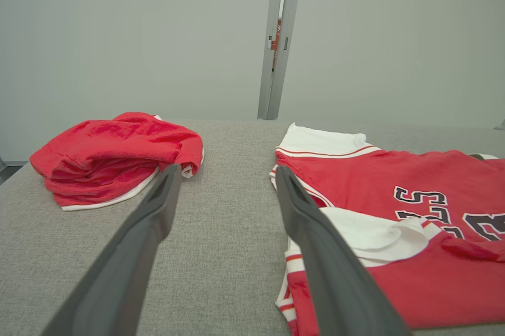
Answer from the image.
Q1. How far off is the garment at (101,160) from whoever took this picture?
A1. ~10.0 inches

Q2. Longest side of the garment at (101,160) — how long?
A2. ~7.3 inches

